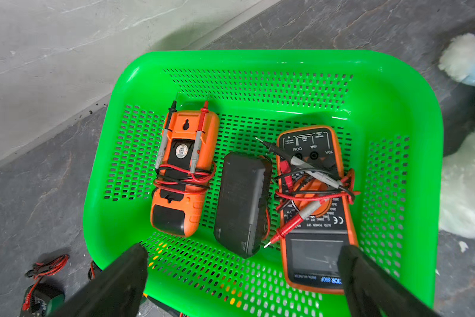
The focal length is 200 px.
Euclidean distance, fingertips → the black meter at 244,203?
Answer:
15.9 cm
How far is the orange meter at 184,169 beyond where the jaws currently end, along the gripper axis?
Answer:
17.0 cm
The gripper needs to line up with the orange meter at 184,169; what side-to-side move does that take?
Answer:
Left: 9.0 cm
